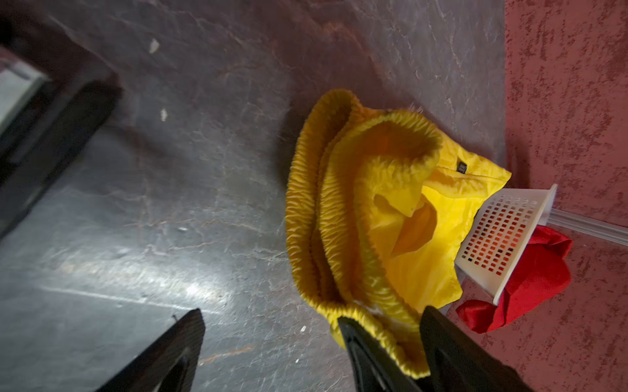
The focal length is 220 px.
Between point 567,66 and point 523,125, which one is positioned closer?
point 567,66

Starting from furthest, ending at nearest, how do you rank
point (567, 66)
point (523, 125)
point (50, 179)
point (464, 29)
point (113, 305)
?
point (523, 125)
point (567, 66)
point (464, 29)
point (113, 305)
point (50, 179)

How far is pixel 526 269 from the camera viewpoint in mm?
466

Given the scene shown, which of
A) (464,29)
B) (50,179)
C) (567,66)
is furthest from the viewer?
(567,66)

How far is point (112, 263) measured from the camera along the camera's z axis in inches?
4.76

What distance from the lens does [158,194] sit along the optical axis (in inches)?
4.90

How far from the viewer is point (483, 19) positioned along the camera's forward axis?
0.955 feet

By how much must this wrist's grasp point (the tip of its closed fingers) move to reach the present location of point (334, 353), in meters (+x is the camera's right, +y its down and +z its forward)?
(0.033, 0.159, 0.217)

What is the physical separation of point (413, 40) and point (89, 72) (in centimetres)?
25.1

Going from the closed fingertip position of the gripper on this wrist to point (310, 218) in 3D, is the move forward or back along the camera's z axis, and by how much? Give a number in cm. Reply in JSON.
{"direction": "forward", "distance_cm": 4.6}

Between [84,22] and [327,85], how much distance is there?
5.31 inches

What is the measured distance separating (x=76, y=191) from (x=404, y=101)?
267 mm

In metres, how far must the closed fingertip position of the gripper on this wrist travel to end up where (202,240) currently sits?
0.093

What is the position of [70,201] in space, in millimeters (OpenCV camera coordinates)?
(-113, 3, 104)

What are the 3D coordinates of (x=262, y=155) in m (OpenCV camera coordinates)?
(-0.035, -0.026, 0.157)

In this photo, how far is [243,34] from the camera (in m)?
0.127

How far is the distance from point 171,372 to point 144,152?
9.6 cm

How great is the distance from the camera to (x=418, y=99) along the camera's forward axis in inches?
9.98

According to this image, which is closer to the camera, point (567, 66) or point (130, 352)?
point (130, 352)

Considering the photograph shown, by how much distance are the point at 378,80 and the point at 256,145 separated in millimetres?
132

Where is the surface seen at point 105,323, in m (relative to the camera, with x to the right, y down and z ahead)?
(-0.119, 0.070, 0.128)

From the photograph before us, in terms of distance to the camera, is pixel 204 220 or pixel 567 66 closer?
pixel 204 220

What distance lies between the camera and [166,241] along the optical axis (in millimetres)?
135

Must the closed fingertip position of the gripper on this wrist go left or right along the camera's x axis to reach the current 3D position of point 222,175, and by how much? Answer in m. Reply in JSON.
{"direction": "left", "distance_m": 0.057}

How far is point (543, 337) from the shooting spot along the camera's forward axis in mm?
595

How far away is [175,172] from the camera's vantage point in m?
0.127

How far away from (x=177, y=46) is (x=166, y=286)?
13.1 centimetres
